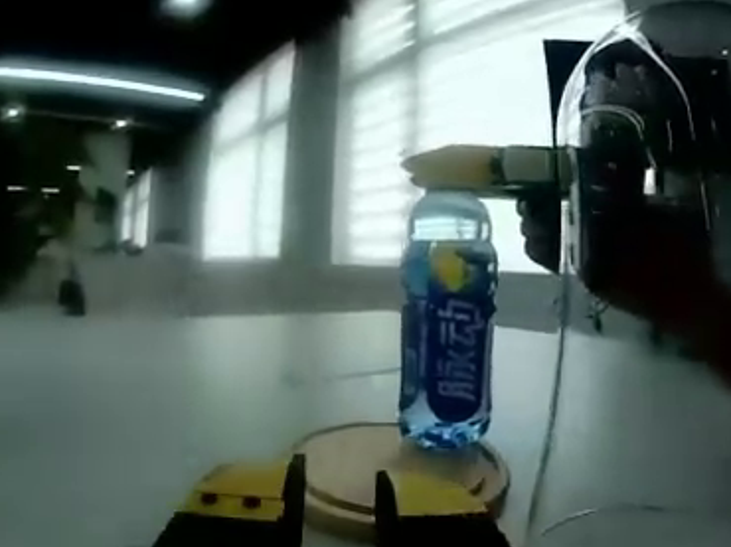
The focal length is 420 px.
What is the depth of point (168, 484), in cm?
24.3
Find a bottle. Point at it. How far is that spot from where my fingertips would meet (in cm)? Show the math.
Where the fingertips would meet: at (340, 440), depth ≈ 12.4 cm
Bottle: at (451, 257), depth ≈ 26.8 cm
Forward = object depth - fingertip depth = 26.8 - 12.4 = 14.4 cm
Right of the fingertips ≈ 7.0 cm
Down from the fingertips ≈ -6.5 cm
Straight-line distance = √(forward² + right² + down²) = √(14.4² + 7.0² + (-6.5)²) = 17.3 cm
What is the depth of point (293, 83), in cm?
295.7
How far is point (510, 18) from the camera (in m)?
1.573
